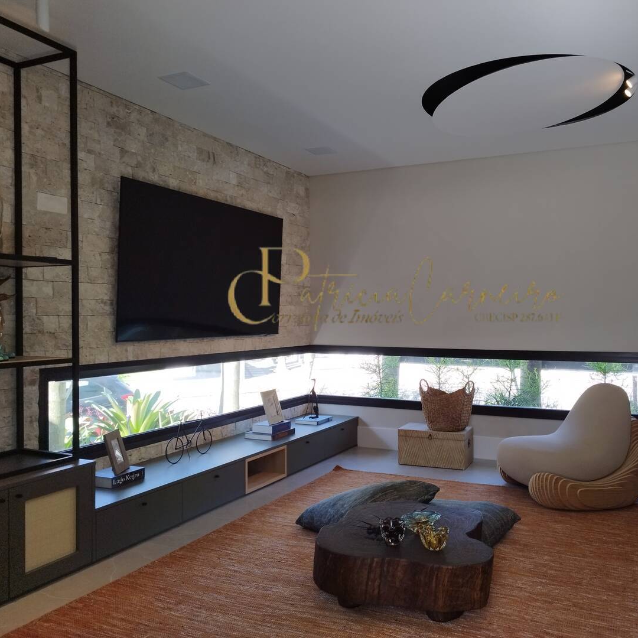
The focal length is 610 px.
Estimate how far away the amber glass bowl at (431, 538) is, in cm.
265.1
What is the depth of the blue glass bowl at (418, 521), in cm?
287.6
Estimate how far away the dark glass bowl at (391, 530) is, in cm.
271.1
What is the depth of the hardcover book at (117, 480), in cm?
366.2
